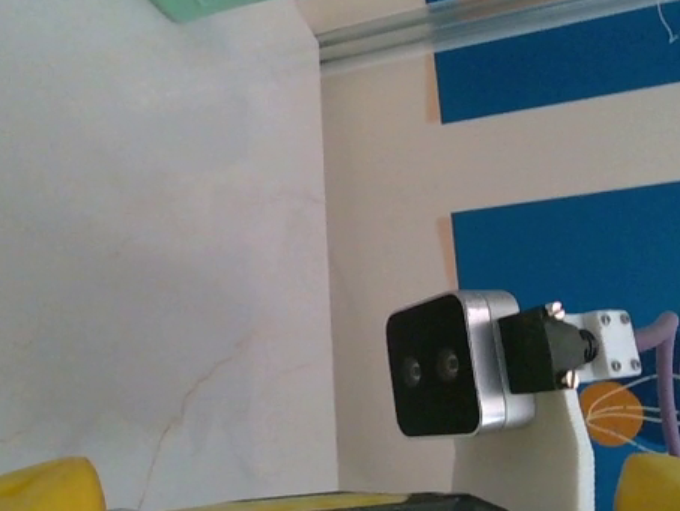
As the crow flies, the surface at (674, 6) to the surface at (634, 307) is 342 mm.
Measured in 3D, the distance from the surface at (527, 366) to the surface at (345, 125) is 589 mm.
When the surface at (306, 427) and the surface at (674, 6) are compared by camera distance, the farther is the surface at (674, 6).
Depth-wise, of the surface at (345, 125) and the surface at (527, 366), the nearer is the surface at (527, 366).
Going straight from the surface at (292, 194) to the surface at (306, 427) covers 208 mm.
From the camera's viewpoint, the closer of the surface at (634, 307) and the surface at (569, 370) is the surface at (569, 370).
